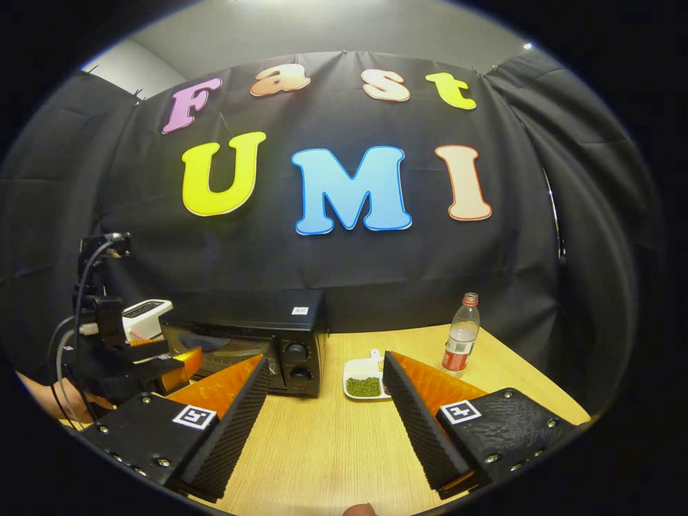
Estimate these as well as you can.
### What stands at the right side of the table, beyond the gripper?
A clear plastic bottle

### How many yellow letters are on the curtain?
Two

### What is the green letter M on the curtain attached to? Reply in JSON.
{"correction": "The letter M is blue, not green", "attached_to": "black curtain"}

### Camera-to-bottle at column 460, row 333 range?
approximately 15in

